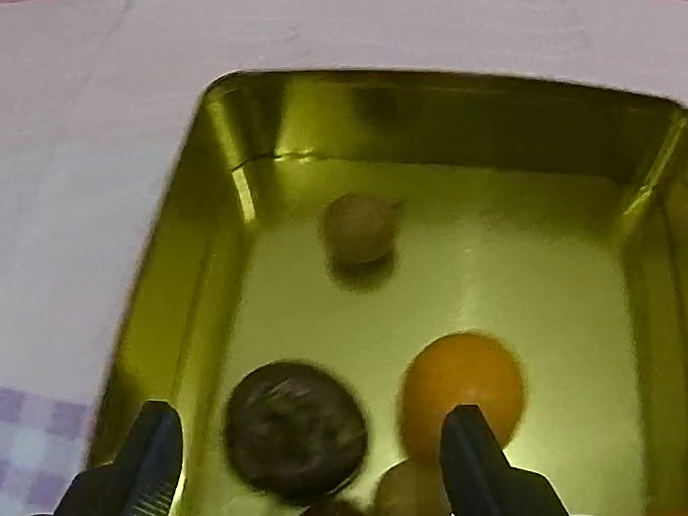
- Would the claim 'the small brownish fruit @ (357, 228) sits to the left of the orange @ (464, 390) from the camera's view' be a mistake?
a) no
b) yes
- a
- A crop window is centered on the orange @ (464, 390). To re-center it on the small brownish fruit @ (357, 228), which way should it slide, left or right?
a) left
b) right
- a
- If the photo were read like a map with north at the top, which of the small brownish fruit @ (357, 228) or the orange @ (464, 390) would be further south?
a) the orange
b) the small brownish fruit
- a
